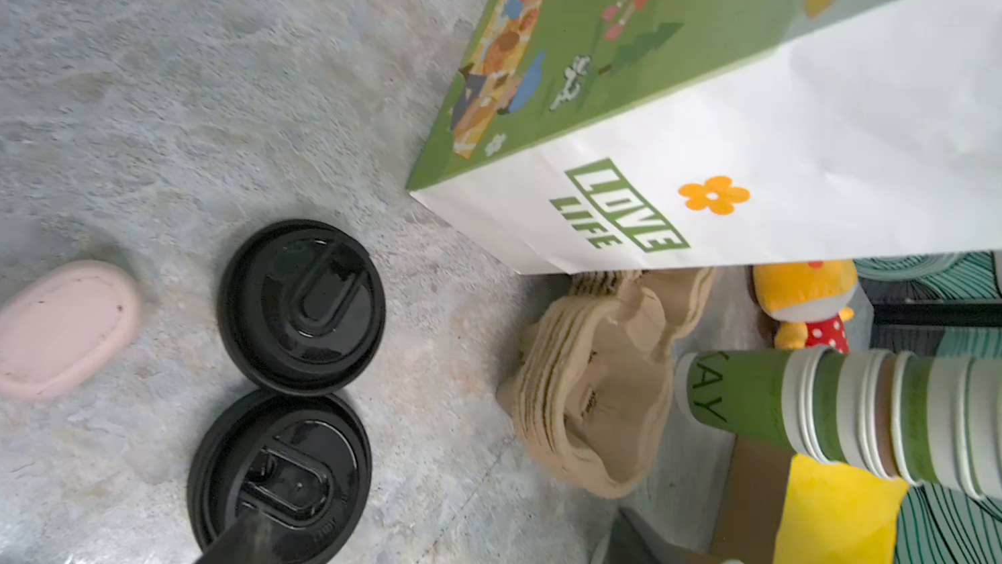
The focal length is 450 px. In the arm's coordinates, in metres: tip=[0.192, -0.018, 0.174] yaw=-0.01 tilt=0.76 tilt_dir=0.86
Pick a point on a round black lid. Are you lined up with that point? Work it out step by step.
Round black lid: pixel (298, 298)
Where the gripper would land if lowered straight down: (275, 408)
Error right in the picture ≈ 0.008 m
Error up in the picture ≈ 0.050 m
Picture right, in the arm's axes = (cos(yaw), sin(yaw)) = (cos(-0.01), sin(-0.01)) = (1.000, -0.010)
Picture up, in the arm's axes = (-sin(yaw), cos(yaw)) = (0.010, 1.000)
Move = error right * picture right + error up * picture up = 0.008 * (1.000, -0.010) + 0.050 * (0.010, 1.000) = (0.009, 0.050) m
New position = tip + move = (0.192, -0.018) + (0.009, 0.050) = (0.201, 0.032) m
Distance to move = sqrt(0.009^2 + 0.050^2) = 0.051 m
Lined up (within 0.02 m)? 0.051 >= 0.02, so no
